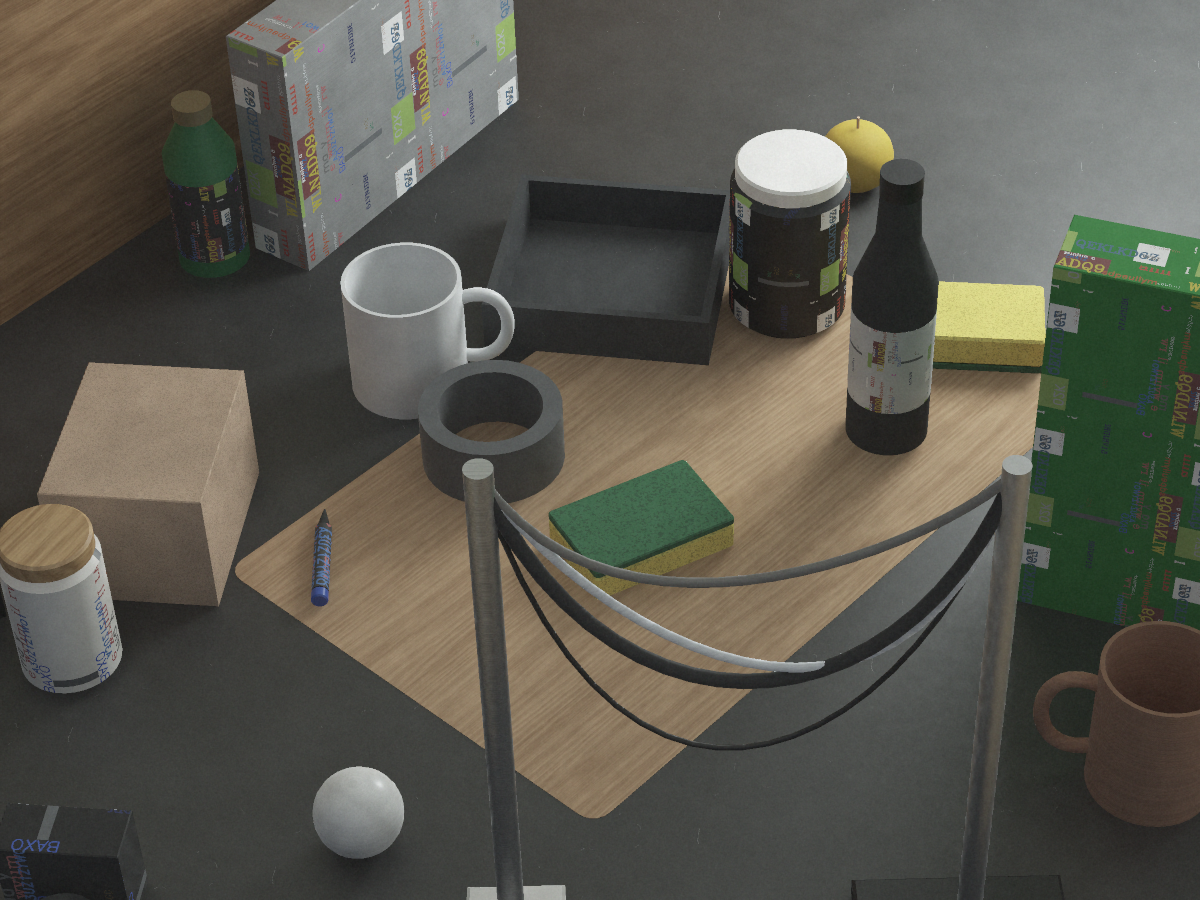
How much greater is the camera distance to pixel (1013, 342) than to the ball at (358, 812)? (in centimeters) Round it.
35
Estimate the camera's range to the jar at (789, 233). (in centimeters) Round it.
194
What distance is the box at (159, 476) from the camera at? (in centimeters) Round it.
177
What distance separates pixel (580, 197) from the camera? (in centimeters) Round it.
211
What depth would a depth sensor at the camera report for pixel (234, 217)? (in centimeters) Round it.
206
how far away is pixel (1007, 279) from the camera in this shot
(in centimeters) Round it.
206
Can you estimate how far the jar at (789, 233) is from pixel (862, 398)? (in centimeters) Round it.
14
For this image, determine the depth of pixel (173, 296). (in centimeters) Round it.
207
